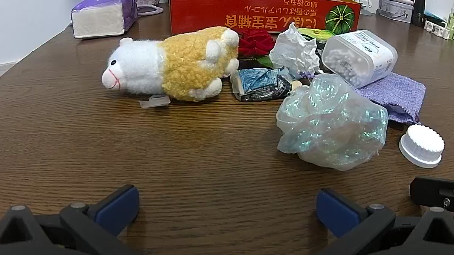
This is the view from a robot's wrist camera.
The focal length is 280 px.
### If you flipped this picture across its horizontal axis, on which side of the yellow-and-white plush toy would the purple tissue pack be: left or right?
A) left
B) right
A

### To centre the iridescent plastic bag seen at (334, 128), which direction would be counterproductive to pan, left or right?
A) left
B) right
A

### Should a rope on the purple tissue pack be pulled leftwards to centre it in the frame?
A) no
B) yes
A

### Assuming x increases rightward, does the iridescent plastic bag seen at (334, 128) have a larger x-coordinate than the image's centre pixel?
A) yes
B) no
A

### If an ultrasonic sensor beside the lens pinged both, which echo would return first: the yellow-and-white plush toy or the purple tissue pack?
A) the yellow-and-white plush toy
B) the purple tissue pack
A

